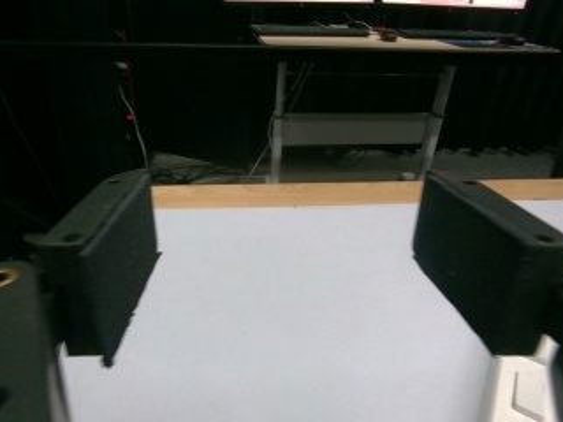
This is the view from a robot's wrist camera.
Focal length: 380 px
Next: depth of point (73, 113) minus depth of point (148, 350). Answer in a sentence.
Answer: Compared with point (148, 350), point (73, 113) is farther from the lens by 104.1 cm.
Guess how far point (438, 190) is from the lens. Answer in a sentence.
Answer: The estimated depth of point (438, 190) from the camera is 10.1 cm.
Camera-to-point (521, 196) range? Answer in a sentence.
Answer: From the lens, point (521, 196) is about 55.9 cm away.
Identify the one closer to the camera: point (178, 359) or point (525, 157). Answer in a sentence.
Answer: Of point (178, 359) and point (525, 157), the one in front from the camera's view is point (178, 359).
